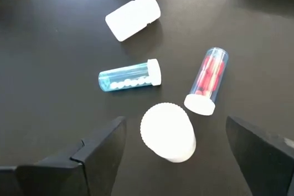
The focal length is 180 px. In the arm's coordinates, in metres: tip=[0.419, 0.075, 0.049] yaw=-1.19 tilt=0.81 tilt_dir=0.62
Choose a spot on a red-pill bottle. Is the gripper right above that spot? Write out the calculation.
Red-pill bottle: at (207, 80)
Spot straight below the gripper: (190, 139)
Offset right in the picture ≈ 0.020 m
Offset up in the picture ≈ 0.051 m
Picture right, in the arm's axes = (cos(yaw), sin(yaw)) = (cos(-1.19), sin(-1.19)) = (0.372, -0.928)
Picture up, in the arm's axes = (-sin(yaw), cos(yaw)) = (0.928, 0.372)
Move = offset right × picture right + offset up × picture up = 0.020 × (0.372, -0.928) + 0.051 × (0.928, 0.372) = (0.055, 0.000) m
New position = tip + move = (0.419, 0.075) + (0.055, 0.000) = (0.474, 0.075) m
Distance to move = √(0.055² + 0.000²) = 0.055 m
Lined up (within 0.02 m)? 0.055 ≥ 0.02, so no
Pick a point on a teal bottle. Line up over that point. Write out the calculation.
Teal bottle: at (130, 78)
Spot straight below the gripper: (190, 139)
Offset right in the picture ≈ -0.057 m
Offset up in the picture ≈ 0.064 m
Picture right, in the arm's axes = (cos(yaw), sin(yaw)) = (cos(-1.19), sin(-1.19)) = (0.372, -0.928)
Picture up, in the arm's axes = (-sin(yaw), cos(yaw)) = (0.928, 0.372)
Move = offset right × picture right + offset up × picture up = -0.057 × (0.372, -0.928) + 0.064 × (0.928, 0.372) = (0.038, 0.077) m
New position = tip + move = (0.419, 0.075) + (0.038, 0.077) = (0.457, 0.152) m
Distance to move = √(0.038² + 0.077²) = 0.086 m
Already lined up (within 0.02 m)? 0.086 ≥ 0.02, so no
